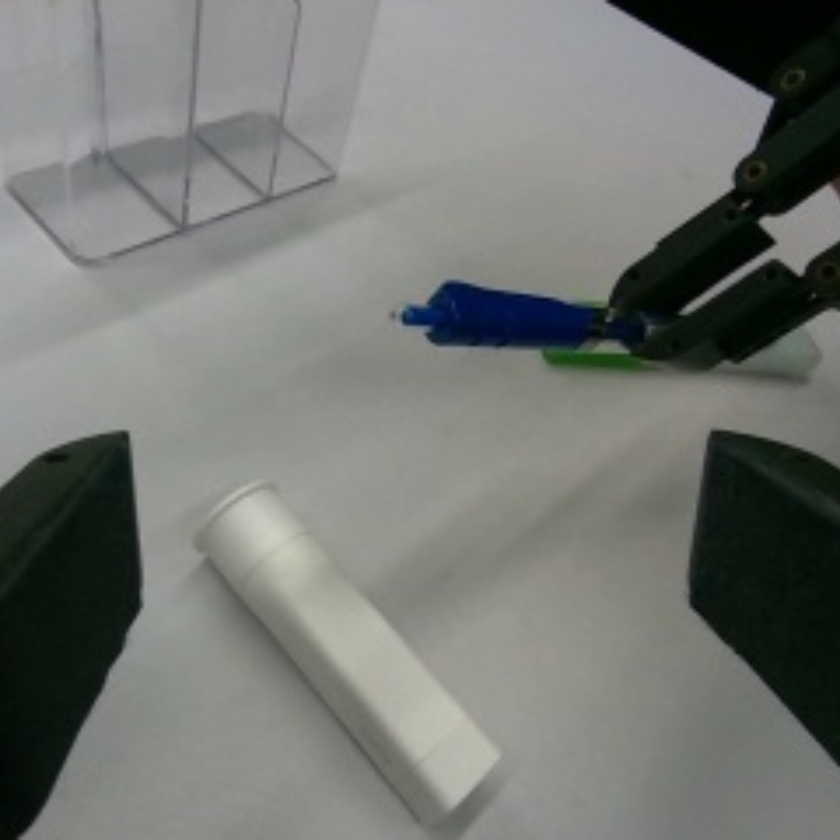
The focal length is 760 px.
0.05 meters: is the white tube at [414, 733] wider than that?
No.
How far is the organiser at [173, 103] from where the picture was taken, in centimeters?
~24 centimeters.
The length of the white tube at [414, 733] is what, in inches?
~3 inches.
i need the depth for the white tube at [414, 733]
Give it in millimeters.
~168 millimeters.
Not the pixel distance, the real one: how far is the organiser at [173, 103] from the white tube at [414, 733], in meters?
~0.20 meters.
